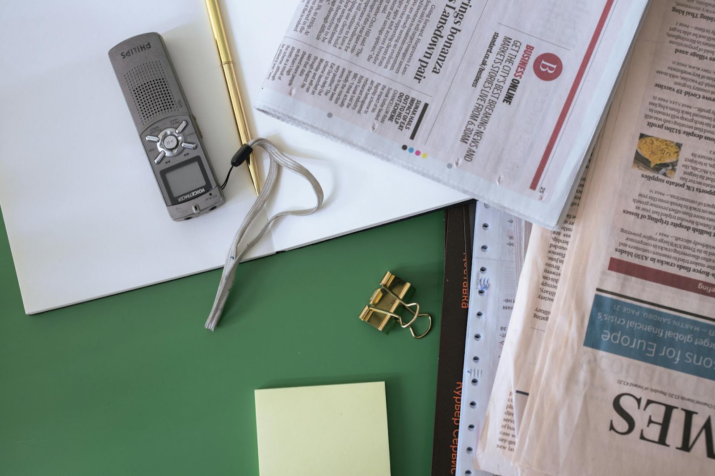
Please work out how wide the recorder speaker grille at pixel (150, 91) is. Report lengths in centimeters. 2.2 cm
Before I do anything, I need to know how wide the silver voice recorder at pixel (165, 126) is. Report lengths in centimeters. 3.2 cm
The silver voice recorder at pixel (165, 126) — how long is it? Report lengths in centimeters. 10.8 cm
